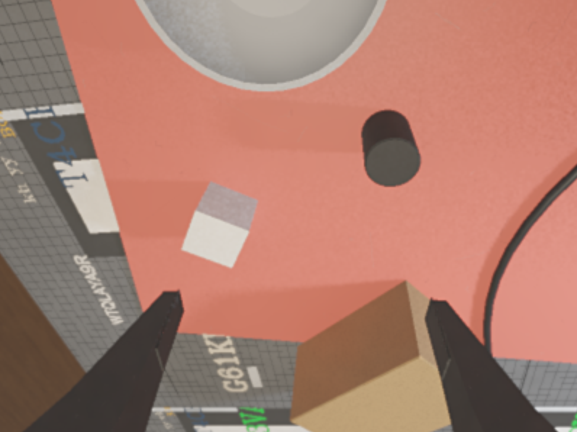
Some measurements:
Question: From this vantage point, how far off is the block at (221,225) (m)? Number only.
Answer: 0.218

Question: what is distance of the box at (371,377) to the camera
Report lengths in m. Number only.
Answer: 0.239

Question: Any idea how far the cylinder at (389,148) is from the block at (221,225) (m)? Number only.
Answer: 0.097

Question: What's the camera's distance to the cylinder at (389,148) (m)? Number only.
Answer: 0.176

